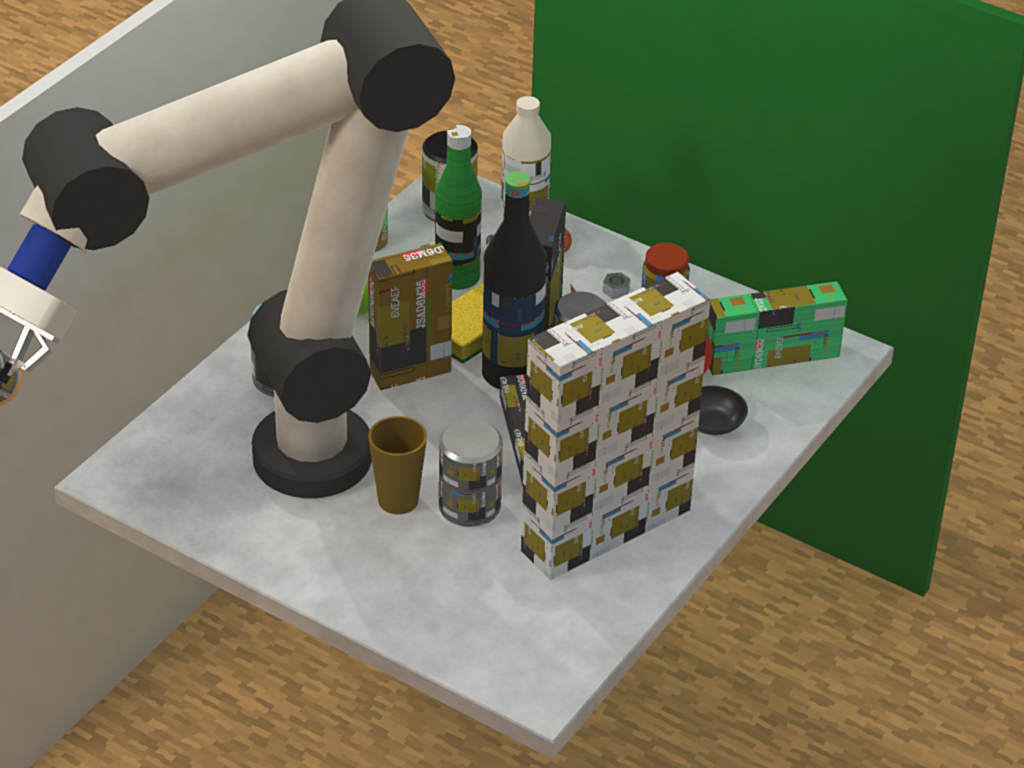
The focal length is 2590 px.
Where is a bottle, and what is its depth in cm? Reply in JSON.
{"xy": [459, 210], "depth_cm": 330.2}
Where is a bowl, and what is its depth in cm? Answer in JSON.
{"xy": [721, 410], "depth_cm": 321.2}
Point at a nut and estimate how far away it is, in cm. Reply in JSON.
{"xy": [616, 285], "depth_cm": 337.4}
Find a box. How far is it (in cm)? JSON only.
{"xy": [612, 423], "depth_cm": 288.9}
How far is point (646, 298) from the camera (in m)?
2.87
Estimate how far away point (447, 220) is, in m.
3.32
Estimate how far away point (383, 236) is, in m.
3.43
